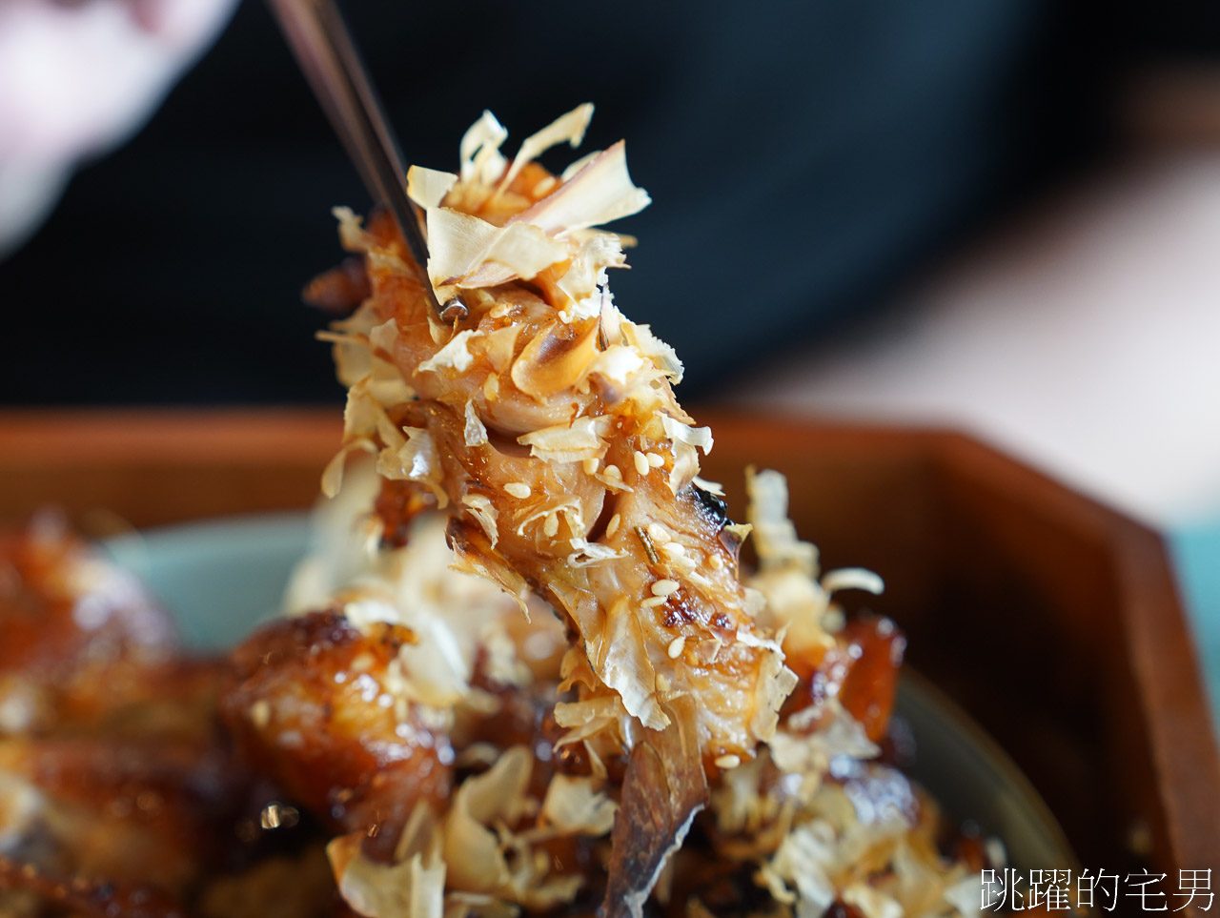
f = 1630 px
- max dimension of the glazed chicken skin seen at (x=570, y=470): 8 centimeters.
- the grilled chicken piece seen at (x=335, y=724) grip opening: 4 centimeters.
- grip width for the glazed chicken skin seen at (x=570, y=470): 3 centimeters.
- Euclidean distance the grilled chicken piece seen at (x=335, y=724) to the glazed chicken skin seen at (x=570, y=470): 7 centimeters.
